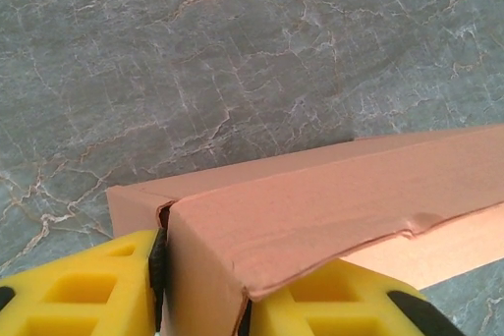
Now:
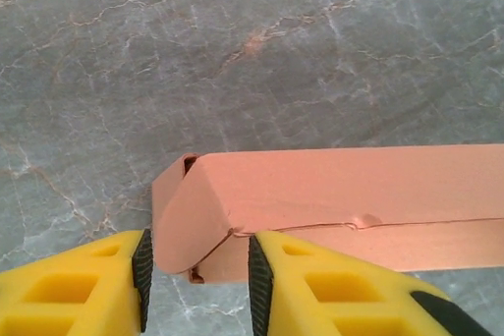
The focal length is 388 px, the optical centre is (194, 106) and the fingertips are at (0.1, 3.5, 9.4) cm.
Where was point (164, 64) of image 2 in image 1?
[111, 1]
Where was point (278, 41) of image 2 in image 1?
out of view
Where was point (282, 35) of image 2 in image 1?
out of view
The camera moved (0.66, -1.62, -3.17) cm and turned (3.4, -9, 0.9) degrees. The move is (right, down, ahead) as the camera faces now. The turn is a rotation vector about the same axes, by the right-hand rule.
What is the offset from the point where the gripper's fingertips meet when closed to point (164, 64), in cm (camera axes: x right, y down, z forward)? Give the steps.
Match in image 1: (111, 1)
Lens distortion: small
With the camera's turn undone = (111, 1) rotated by (-3.4, 9, -0.9) degrees = (172, 28)
Parallax in y = 28 − 64 = -36 px
Pixels from centre = 28 − 106 = -78 px
Depth = (focal length × move down − pixels from centre × move ahead) ÷ parallax = (388 × (-1.62) − (-78) × (-3.17)) ÷ (-36) = (-628.56 − 247.26) ÷ (-36) = -875.82 ÷ (-36) = 24.3 cm
Right of the camera = (x − centre x) × depth ÷ focal length = (164 − 194) × 24.3 ÷ 388 = -1.9 cm
Down from the camera = (y − centre y) × depth ÷ focal length = (64 − 106) × 24.3 ÷ 388 = -2.6 cm
From the fingertips = (right, down, depth) − fingertips = (-1.9, -2.6, 24.3) − (0.1, 3.5, 9.4) = (-2.0, -6.1, 14.9) cm
Between the fingers? no
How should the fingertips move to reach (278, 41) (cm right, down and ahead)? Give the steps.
Match in image 1: out of view, so can't triangulate
Depth ≈ 25.8 cm
Right of the camera = (x − centre x) × depth ÷ focal length = (278 − 194) × 25.8 ÷ 388 = 5.6 cm
Down from the camera = (y − centre y) × depth ÷ focal length = (41 − 106) × 25.8 ÷ 388 = -4.3 cm
From the fingertips = (right, down, depth) − fingertips = (5.6, -4.3, 25.8) − (0.1, 3.5, 9.4) = (5.5, -7.8, 16.4) cm
Between the fingers? no
